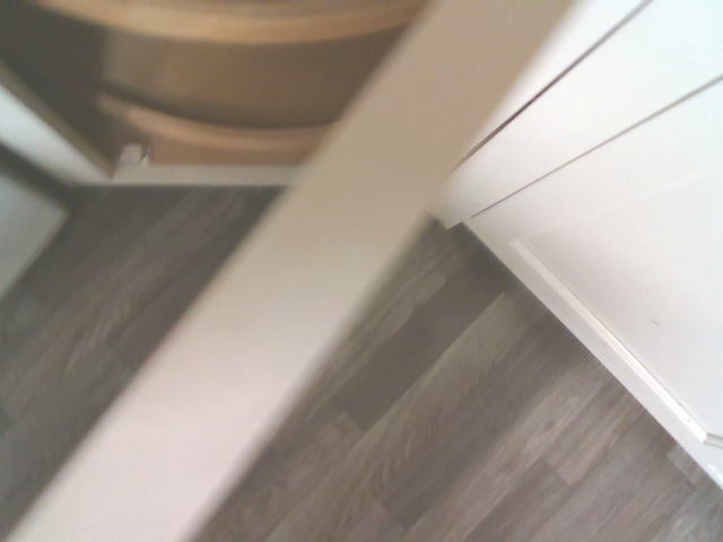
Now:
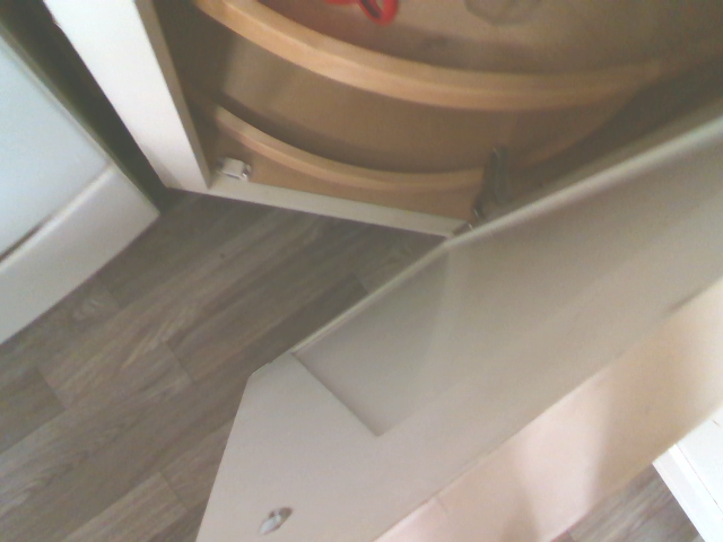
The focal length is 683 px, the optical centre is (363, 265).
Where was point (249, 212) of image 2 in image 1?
[166, 197]
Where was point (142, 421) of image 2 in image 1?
[95, 422]
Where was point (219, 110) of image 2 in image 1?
[101, 96]
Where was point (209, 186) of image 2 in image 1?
[111, 176]
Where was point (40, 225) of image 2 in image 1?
out of view
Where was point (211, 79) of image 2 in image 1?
[90, 65]
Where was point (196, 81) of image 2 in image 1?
[74, 71]
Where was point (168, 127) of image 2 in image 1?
[18, 115]
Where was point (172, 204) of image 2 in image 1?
[85, 204]
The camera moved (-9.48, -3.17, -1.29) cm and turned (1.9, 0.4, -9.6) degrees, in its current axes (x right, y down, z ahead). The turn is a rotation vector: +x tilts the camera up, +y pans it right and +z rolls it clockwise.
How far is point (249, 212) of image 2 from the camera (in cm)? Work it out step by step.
Same point in image 1: (166, 197)
Lens distortion: small
Corrected for the turn = (166, 197) rotated by (-1.9, -0.4, 9.6) degrees = (174, 187)
Disparity in x = 174 - 249 = -75 px
Pixels from centre = 174 - 363 = -189 px
Depth = (focal length * move right - pixels from centre * move ahead) / disparity = (683 * (-9.48) - (-189) * (-1.29)) / (-75) = (-6474.84 - 243.81) / (-75) = -6718.65 / (-75) = 89.6 cm
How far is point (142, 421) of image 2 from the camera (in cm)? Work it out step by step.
Same point in image 1: (95, 422)
Lens distortion: small
Corrected for the turn = (95, 422) rotated by (-1.9, -0.4, 9.6) degrees = (63, 398)
Disparity in x = 63 - 142 = -79 px
Pixels from centre = 63 - 363 = -300 px
Depth = (focal length * move right - pixels from centre * move ahead) / disparity = (683 * (-9.48) - (-300) * (-1.29)) / (-79) = (-6474.84 - 387) / (-79) = -6861.84 / (-79) = 86.9 cm
